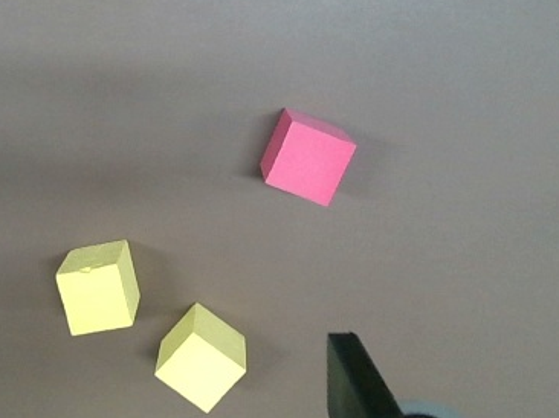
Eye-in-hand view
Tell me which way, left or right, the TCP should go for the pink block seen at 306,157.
right
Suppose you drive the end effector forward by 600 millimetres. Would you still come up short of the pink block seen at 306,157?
no
